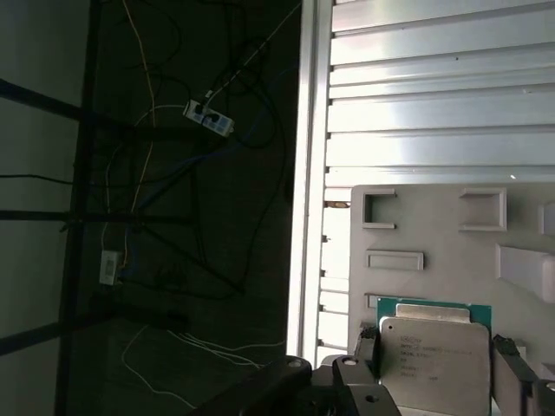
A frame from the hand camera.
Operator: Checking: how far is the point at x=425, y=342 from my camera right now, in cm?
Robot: 14.9 centimetres
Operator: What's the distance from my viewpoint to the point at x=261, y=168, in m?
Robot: 1.290 metres
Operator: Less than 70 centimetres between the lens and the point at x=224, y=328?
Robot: no
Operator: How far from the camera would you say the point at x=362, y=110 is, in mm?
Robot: 381 millimetres
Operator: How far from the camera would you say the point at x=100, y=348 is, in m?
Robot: 1.526 metres
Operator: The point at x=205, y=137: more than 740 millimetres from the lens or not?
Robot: yes
